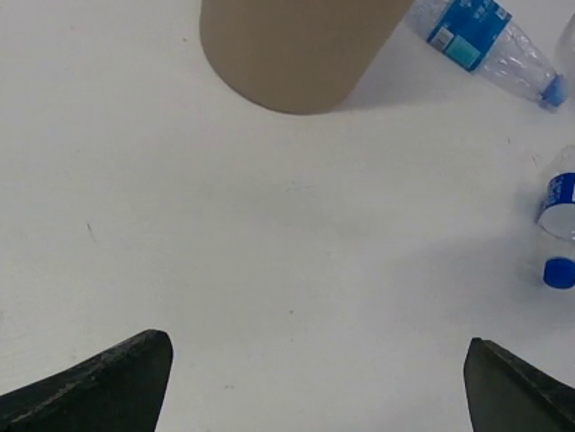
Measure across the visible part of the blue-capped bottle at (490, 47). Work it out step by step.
Real size ~ 7.0 cm
Edge pixels: (473, 73), (511, 19)
Size in the image = sqrt((511 - 473)**2 + (73 - 19)**2) = 66 px
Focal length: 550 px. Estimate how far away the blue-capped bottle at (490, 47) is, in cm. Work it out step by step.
Distance from the camera = focal length * real size / size in the image = 550 * 7.0 / 66 = 58.3 cm
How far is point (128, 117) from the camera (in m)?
0.444
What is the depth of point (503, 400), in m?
0.115
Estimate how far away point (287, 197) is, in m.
0.472
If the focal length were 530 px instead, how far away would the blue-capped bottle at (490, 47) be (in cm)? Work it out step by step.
Distance from the camera = focal length * real size / size in the image = 530 * 7.0 / 66 = 56.2 cm
